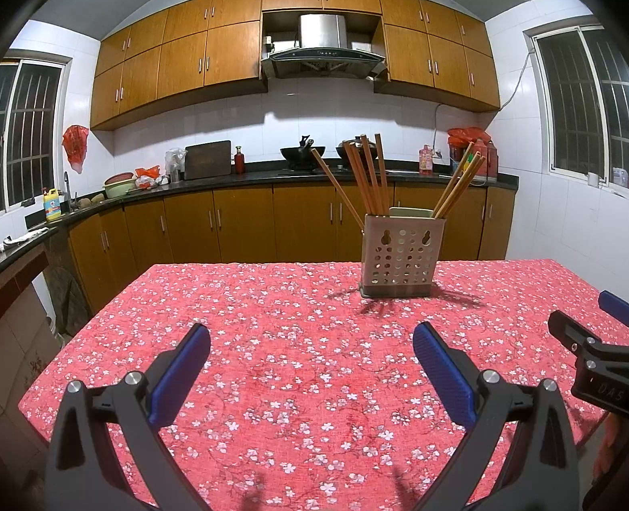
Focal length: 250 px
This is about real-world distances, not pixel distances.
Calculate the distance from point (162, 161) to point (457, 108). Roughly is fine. 280 centimeters
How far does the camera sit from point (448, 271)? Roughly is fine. 50 centimeters
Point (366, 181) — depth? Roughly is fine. 32 centimeters
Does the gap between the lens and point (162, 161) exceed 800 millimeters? Yes
